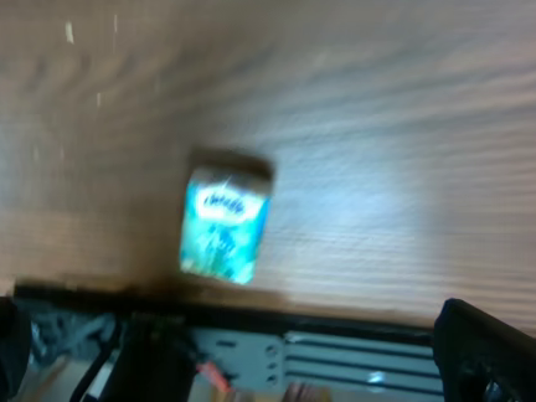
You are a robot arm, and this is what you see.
(1) Let's figure out how wide the small teal packet is. Tell me briefly.
Solution: From the image, the width of the small teal packet is estimated at 51 millimetres.
